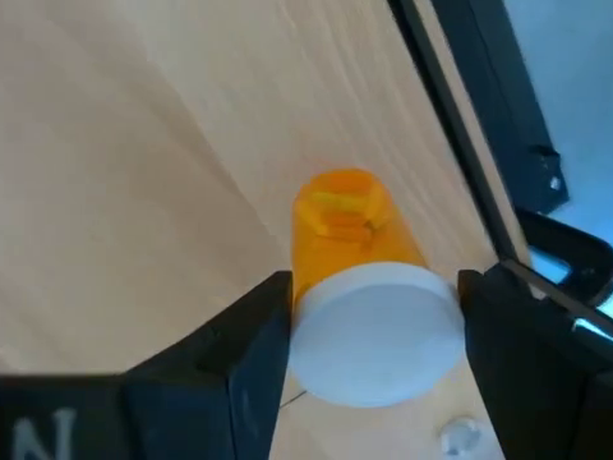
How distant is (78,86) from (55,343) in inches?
3.91

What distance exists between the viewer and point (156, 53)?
0.141 metres

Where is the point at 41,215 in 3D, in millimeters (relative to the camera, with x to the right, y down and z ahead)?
(-95, -5, 151)

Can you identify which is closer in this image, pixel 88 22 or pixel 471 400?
pixel 88 22

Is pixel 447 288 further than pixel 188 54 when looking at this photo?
No

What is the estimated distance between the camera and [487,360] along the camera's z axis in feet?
0.278

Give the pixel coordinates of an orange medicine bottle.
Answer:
(348, 230)

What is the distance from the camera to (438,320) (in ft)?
0.310

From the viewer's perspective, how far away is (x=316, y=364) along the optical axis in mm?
98

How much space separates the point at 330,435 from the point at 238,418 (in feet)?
0.730

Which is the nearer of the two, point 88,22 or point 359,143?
point 88,22

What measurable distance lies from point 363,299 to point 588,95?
1248mm

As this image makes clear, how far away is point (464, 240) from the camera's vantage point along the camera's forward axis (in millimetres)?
187

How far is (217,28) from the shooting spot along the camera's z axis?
141mm

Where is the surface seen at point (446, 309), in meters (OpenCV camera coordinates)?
(0.033, 0.019, 0.094)

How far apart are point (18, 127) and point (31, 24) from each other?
33 mm

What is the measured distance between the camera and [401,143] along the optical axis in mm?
167

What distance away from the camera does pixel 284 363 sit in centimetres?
9.7
